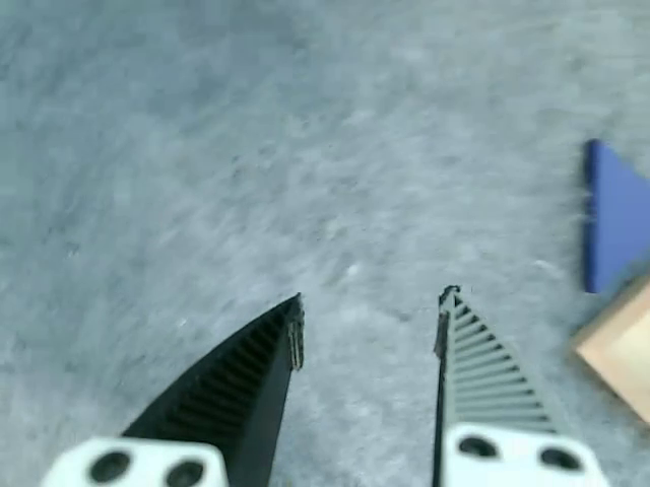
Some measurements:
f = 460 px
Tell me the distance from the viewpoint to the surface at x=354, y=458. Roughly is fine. 22 centimetres.
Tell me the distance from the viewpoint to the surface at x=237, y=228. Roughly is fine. 20 centimetres.
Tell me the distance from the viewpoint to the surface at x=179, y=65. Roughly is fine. 18 centimetres.
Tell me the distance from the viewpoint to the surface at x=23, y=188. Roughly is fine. 19 centimetres.
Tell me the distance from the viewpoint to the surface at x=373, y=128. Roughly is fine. 19 centimetres.
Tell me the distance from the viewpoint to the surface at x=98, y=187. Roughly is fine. 19 centimetres.
